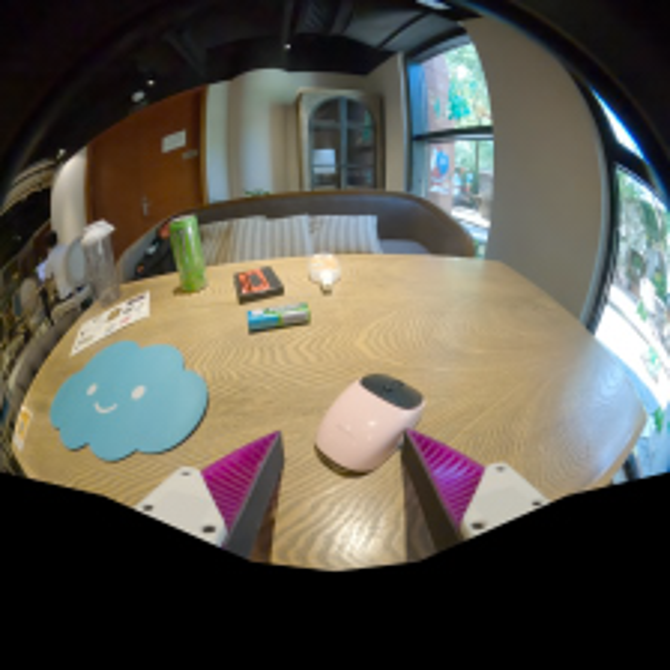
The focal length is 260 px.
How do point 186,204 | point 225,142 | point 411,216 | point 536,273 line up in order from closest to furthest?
point 536,273, point 411,216, point 225,142, point 186,204

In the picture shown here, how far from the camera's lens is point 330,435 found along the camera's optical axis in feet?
0.60

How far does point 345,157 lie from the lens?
2130 millimetres

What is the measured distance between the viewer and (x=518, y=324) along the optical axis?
349mm

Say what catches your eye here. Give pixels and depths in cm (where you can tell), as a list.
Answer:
- dark book [258,285]: 43.6 cm
- small glass [324,273]
- green bottle [186,252]: 42.2 cm
- round wooden table [450,330]: 33.8 cm
- bench [300,222]: 129.1 cm

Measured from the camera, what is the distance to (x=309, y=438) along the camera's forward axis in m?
0.21

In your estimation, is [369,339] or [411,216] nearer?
[369,339]

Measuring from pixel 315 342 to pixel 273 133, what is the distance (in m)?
2.89

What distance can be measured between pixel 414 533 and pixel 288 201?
5.226 ft

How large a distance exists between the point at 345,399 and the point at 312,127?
2.68 metres

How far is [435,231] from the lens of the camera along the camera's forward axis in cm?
123.2

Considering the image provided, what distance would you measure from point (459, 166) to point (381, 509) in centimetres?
207.3

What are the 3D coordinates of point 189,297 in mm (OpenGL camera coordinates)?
(-282, 71, -449)

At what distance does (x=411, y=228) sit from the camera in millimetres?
1392

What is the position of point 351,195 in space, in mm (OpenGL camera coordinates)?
(93, 802, -1368)

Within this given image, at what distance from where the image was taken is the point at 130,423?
0.655ft

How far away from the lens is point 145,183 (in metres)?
2.05

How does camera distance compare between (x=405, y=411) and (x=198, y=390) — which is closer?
(x=405, y=411)
